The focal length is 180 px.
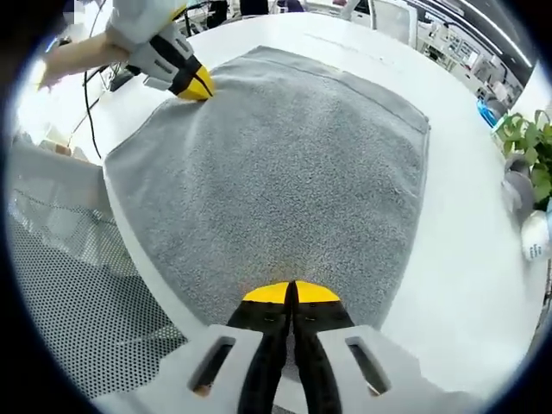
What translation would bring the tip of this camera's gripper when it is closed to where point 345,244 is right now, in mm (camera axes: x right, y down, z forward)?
(33, -23, 1)

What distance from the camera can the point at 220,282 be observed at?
11.8cm

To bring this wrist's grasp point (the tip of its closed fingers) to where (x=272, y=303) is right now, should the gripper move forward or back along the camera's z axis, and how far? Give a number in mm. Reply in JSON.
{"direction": "back", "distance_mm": 47}

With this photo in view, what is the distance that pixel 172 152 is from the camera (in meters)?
0.162

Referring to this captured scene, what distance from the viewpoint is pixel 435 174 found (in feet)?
0.535

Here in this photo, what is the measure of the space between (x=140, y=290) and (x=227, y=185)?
129mm

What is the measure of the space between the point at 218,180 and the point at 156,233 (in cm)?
7.6

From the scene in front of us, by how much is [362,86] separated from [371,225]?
223 mm

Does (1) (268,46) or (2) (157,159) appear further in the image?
(1) (268,46)

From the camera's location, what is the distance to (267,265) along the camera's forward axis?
0.404ft

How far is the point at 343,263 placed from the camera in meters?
0.123

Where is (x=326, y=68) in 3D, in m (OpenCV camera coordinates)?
(0.069, -0.224, 0.243)

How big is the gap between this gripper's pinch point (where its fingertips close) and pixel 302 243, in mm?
25

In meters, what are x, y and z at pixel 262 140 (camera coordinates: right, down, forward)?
(-0.021, -0.058, 0.165)

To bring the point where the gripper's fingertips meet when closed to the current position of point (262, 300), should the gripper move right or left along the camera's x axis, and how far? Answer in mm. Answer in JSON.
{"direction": "left", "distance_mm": 23}

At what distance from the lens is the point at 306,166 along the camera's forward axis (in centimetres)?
15.4

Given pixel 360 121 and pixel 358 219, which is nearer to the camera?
pixel 358 219

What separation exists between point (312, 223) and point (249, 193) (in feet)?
0.179

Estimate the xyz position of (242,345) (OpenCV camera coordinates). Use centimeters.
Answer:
(-1.5, 5.1, 4.8)

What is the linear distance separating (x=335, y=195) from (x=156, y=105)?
0.959 feet

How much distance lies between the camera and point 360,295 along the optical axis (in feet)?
0.374

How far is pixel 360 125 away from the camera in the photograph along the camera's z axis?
0.180 meters

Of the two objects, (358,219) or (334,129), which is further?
(334,129)

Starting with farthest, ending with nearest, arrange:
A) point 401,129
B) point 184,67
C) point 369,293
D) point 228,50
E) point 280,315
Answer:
point 228,50 > point 401,129 > point 184,67 > point 369,293 > point 280,315

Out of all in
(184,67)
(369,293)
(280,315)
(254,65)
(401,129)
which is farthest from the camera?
(254,65)

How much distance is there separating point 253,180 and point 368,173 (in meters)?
0.103

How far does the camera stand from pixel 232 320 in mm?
64
